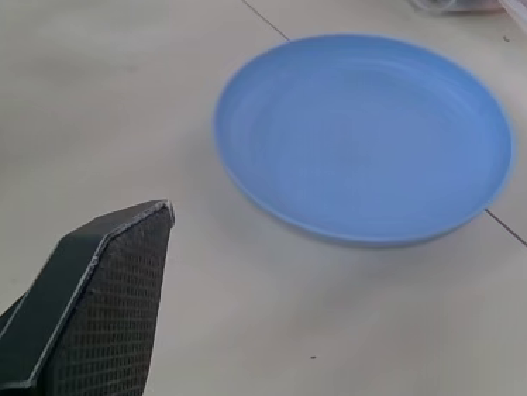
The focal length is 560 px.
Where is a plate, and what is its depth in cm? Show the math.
Location: (367, 140)
Opposite edges: (216, 110), (509, 168)
Span in pixels = √((509 − 216)² + (168 − 110)²) = 299 px
Actual span ≈ 19.0 cm
Distance = focal length × actual span ÷ span in pixels = 560 × 19.0 ÷ 299 = 35.6 cm
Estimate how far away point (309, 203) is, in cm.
33.2
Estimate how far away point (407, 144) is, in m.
0.374
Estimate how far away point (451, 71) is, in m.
0.400
